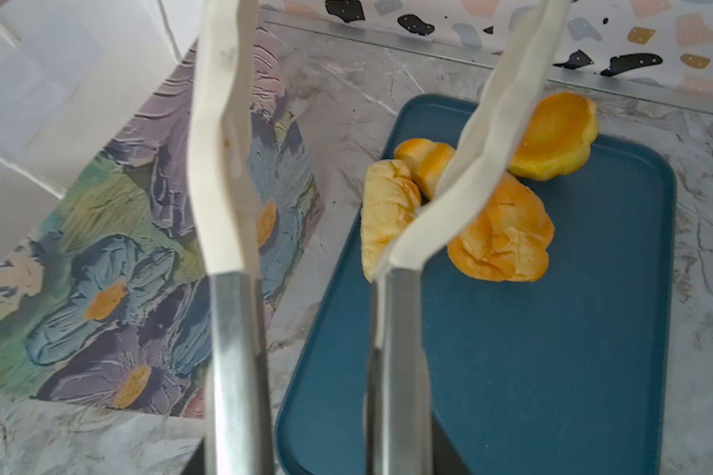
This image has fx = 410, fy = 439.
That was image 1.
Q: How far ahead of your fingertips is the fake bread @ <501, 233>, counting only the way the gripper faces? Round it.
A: about 9 inches
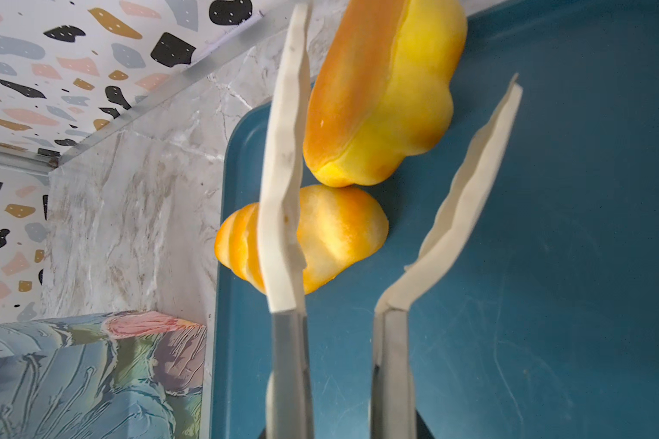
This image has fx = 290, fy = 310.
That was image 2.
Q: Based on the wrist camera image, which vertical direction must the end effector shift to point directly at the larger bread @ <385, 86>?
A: up
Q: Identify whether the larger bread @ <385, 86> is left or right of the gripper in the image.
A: right
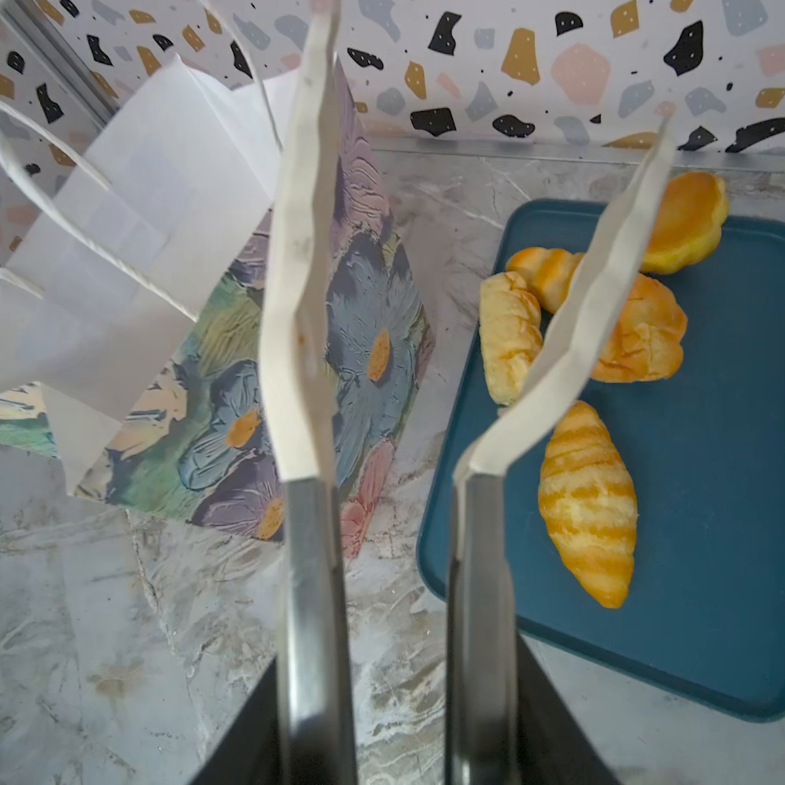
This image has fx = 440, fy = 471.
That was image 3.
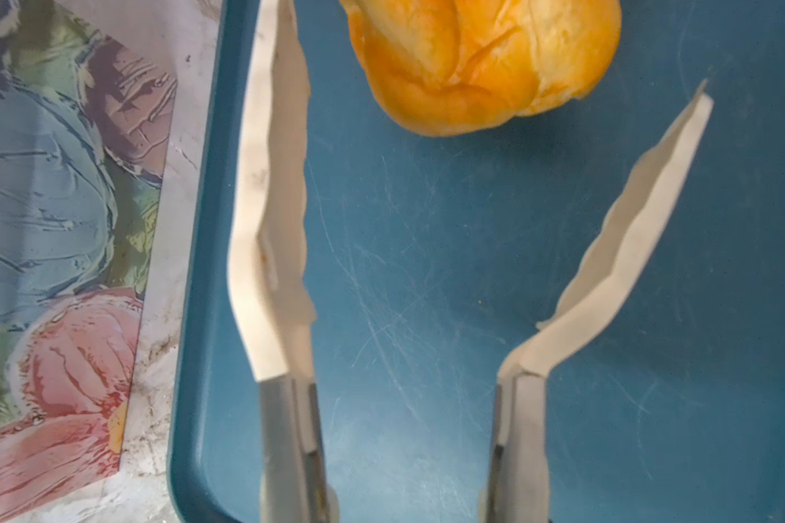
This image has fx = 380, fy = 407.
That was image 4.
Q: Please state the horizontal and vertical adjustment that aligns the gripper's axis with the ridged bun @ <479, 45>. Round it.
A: right by 1 inch, up by 4 inches
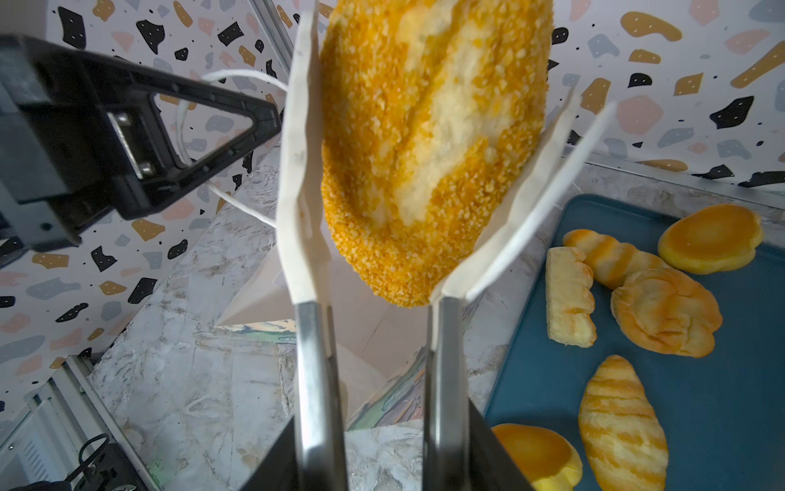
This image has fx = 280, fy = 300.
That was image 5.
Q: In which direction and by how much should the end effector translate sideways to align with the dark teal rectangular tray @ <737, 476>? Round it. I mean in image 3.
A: right by 10 inches
